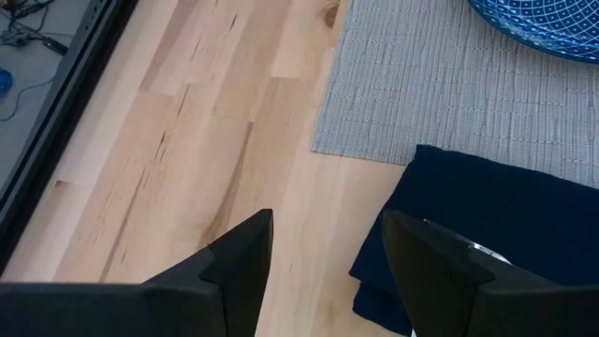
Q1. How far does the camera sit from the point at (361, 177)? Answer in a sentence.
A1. It's 22.9 centimetres away.

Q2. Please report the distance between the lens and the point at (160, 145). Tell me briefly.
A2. About 27.3 centimetres.

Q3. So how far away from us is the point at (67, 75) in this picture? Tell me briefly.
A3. About 29.6 centimetres.

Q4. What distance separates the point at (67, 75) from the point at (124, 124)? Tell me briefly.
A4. ~7.8 centimetres

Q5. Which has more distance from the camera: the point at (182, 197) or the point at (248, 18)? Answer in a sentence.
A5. The point at (248, 18), it's more distant.

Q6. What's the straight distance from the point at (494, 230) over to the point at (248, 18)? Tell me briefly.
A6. approx 28.1 centimetres

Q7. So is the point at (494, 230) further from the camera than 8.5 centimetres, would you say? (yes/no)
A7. yes

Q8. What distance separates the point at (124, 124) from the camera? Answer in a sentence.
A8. I'd estimate 28.9 centimetres.

